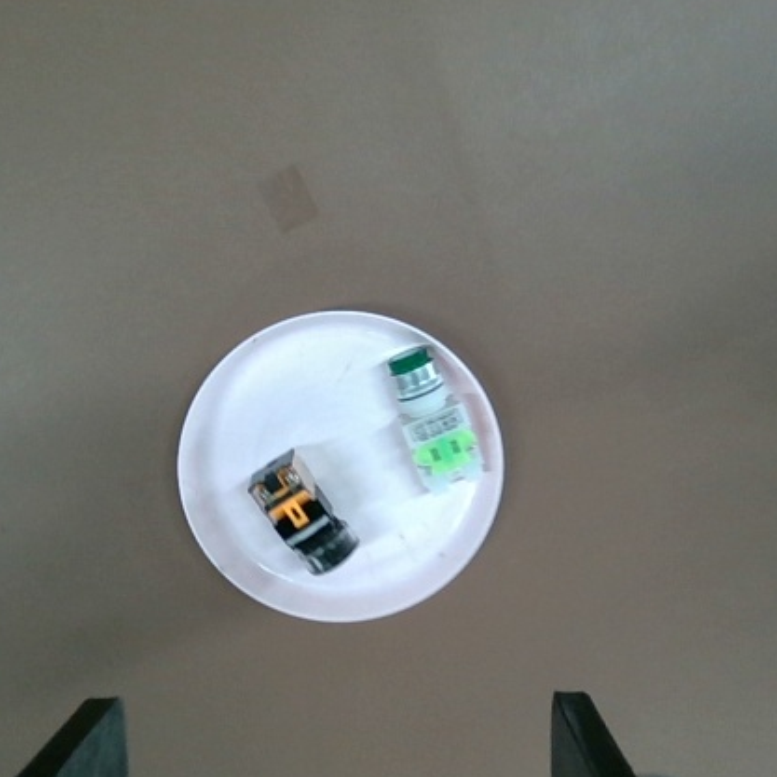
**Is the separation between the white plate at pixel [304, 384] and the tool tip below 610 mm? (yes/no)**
Yes

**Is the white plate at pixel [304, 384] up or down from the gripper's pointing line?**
Up

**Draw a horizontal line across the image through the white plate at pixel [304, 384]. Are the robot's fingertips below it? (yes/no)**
Yes

